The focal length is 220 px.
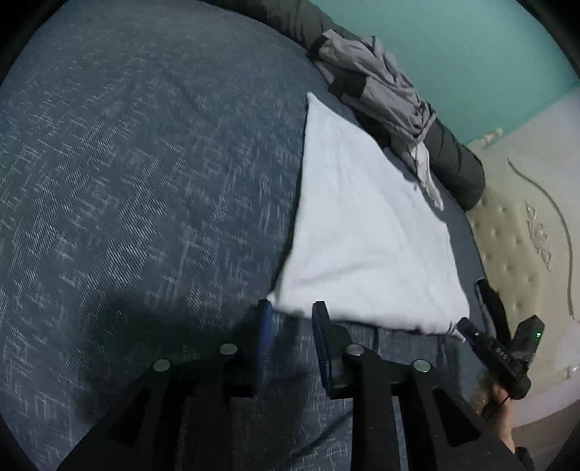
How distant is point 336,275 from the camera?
0.18m

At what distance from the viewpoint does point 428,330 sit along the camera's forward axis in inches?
10.08

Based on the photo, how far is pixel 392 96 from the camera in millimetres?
430

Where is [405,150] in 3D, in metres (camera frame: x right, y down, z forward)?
(0.327, -0.271, 0.535)

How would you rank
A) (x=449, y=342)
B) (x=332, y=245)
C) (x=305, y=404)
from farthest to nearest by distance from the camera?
1. (x=449, y=342)
2. (x=332, y=245)
3. (x=305, y=404)

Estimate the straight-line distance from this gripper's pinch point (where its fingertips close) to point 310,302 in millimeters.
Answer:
27

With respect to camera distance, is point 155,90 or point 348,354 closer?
point 348,354

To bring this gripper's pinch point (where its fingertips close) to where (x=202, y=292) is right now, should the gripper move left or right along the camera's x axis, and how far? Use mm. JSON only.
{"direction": "left", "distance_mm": 50}

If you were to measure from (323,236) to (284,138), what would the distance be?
0.12 meters

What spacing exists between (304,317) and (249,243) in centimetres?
6.6

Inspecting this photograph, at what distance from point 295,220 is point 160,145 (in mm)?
120

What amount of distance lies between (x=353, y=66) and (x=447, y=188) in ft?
2.71

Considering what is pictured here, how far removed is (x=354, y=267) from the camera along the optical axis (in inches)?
7.65

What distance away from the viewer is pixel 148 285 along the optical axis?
10.0 centimetres

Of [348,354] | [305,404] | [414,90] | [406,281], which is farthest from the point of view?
[414,90]

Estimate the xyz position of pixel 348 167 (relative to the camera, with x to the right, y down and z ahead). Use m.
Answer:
(0.074, -0.100, 0.264)

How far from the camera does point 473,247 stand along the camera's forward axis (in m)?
0.81

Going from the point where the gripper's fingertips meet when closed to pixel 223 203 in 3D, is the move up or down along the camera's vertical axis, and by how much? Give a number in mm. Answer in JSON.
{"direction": "up", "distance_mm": 64}

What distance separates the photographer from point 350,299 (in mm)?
177

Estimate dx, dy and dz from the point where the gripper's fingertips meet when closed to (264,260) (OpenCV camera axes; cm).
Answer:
(-1.8, -2.5, 2.4)

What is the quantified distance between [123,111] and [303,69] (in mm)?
443

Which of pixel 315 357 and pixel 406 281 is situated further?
pixel 406 281

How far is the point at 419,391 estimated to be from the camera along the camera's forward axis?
5.4 centimetres

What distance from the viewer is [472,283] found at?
1.884ft

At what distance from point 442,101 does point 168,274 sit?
4.448ft

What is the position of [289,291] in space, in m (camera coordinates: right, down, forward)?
(0.000, 0.030, 0.146)
